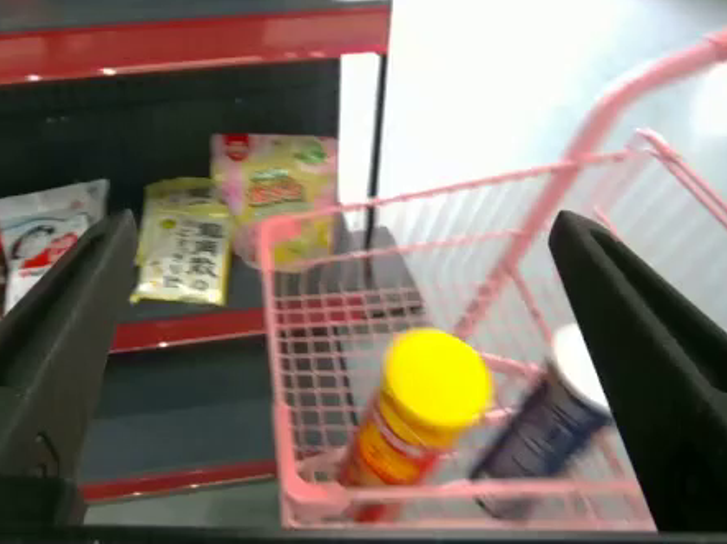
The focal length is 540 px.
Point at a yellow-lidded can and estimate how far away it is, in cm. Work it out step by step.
Location: (430, 403)
Opposite edges: (372, 399), (459, 434)
Apparent size = sqrt((459 - 372)**2 + (434 - 399)**2) = 94 px
Physical size ~ 5.9 cm
Depth = focal length * physical size / apparent size = 540 * 5.9 / 94 = 33.9 cm
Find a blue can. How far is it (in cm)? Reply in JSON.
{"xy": [561, 414], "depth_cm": 36.8}
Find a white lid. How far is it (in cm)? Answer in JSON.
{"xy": [573, 362], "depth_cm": 35.1}
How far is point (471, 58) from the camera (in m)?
2.271
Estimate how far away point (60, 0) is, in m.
0.484
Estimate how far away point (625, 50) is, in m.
2.312
